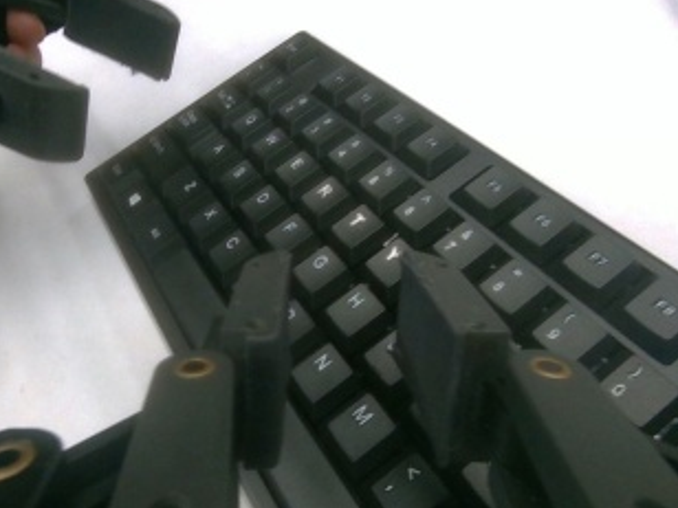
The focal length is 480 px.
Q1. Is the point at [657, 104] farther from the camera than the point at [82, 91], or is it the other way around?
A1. point at [657, 104]

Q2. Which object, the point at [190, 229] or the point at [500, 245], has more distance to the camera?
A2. point at [190, 229]

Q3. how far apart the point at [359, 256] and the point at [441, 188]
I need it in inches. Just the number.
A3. 1.5

